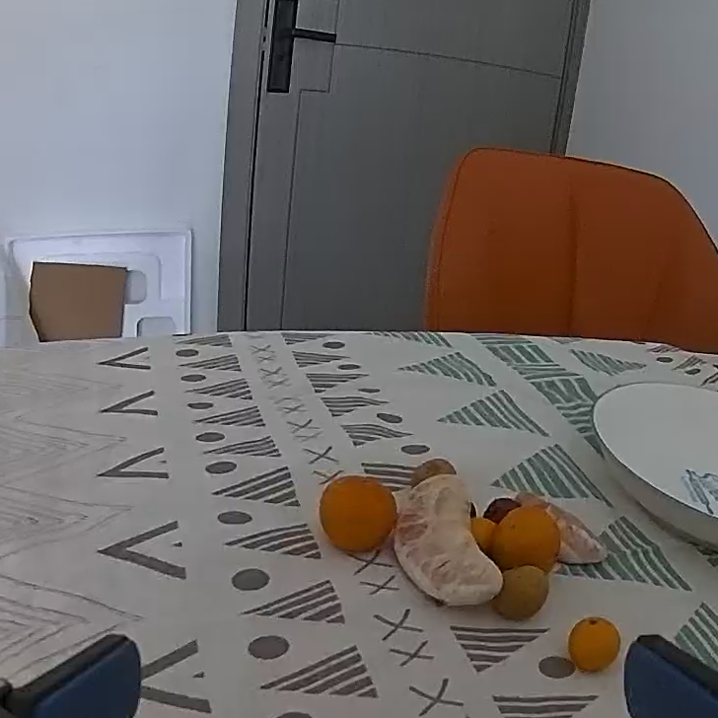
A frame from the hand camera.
In the picture, is moving to the plate located at (714, 465) from the centre a move away from or towards the left edge?
Answer: Away from.
To centre the plate located at (714, 465), which direction would be counterproductive to pan, left or right?
Answer: Left.
